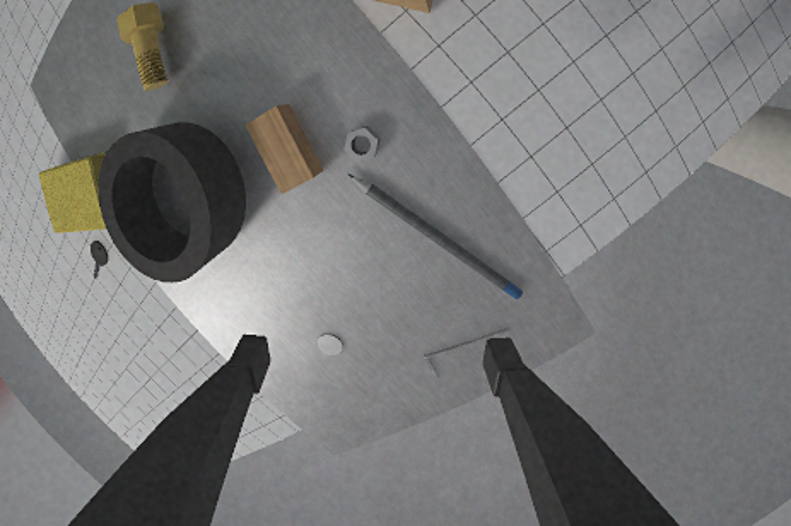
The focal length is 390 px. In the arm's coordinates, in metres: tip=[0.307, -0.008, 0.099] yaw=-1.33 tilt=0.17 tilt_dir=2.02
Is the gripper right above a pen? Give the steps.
Pen: pixel (438, 238)
Spot straight below the gripper: (411, 228)
Offset right in the picture ≈ 0.018 m
Offset up in the picture ≈ -0.002 m
Picture right, in the arm's axes = (cos(yaw), sin(yaw)) = (cos(-1.33), sin(-1.33)) = (0.238, -0.971)
Picture up, in the arm's axes = (-sin(yaw), cos(yaw)) = (0.971, 0.238)
Move = offset right × picture right + offset up × picture up = 0.018 × (0.238, -0.971) + (-0.002) × (0.971, 0.238) = (0.002, -0.018) m
Goal = tip + move = (0.307, -0.008) + (0.002, -0.018) = (0.309, -0.026) m
Distance to move = √(0.002² + (-0.018)²) = 0.018 m
Lined up (within 0.02 m)? 0.018 < 0.02, so yes
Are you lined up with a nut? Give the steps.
Nut: pixel (352, 147)
Spot straight below the gripper: (411, 228)
Offset right in the picture ≈ -0.039 m
Offset up in the picture ≈ 0.053 m
Picture right, in the arm's axes = (cos(yaw), sin(yaw)) = (cos(-1.33), sin(-1.33)) = (0.238, -0.971)
Picture up, in the arm's axes = (-sin(yaw), cos(yaw)) = (0.971, 0.238)
Move = offset right × picture right + offset up × picture up = -0.039 × (0.238, -0.971) + 0.053 × (0.971, 0.238) = (0.042, 0.050) m
Goal = tip + move = (0.307, -0.008) + (0.042, 0.050) = (0.349, 0.042) m
Distance to move = √(0.042² + 0.050²) = 0.065 m
Lined up (within 0.02 m)? 0.065 ≥ 0.02, so no
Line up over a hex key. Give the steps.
Hex key: pixel (458, 347)
Spot straight below the gripper: (411, 228)
Offset right in the picture ≈ 0.041 m
Offset up in the picture ≈ -0.092 m
Picture right, in the arm's axes = (cos(yaw), sin(yaw)) = (cos(-1.33), sin(-1.33)) = (0.238, -0.971)
Picture up, in the arm's axes = (-sin(yaw), cos(yaw)) = (0.971, 0.238)
Move = offset right × picture right + offset up × picture up = 0.041 × (0.238, -0.971) + (-0.092) × (0.971, 0.238) = (-0.080, -0.062) m
Goal = tip + move = (0.307, -0.008) + (-0.080, -0.062) = (0.227, -0.070) m
Distance to move = √((-0.080)² + (-0.062)²) = 0.101 m
Already lined up (within 0.02 m)? 0.101 ≥ 0.02, so no
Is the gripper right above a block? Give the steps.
Block: pixel (284, 147)
Spot straight below the gripper: (411, 228)
Offset right in the picture ≈ -0.078 m
Offset up in the picture ≈ 0.054 m
Picture right, in the arm's axes = (cos(yaw), sin(yaw)) = (cos(-1.33), sin(-1.33)) = (0.238, -0.971)
Picture up, in the arm's axes = (-sin(yaw), cos(yaw)) = (0.971, 0.238)
Move = offset right × picture right + offset up × picture up = -0.078 × (0.238, -0.971) + 0.054 × (0.971, 0.238) = (0.034, 0.089) m
Goal = tip + move = (0.307, -0.008) + (0.034, 0.089) = (0.341, 0.081) m
Distance to move = √(0.034² + 0.089²) = 0.095 m
Lined up (within 0.02 m)? 0.095 ≥ 0.02, so no
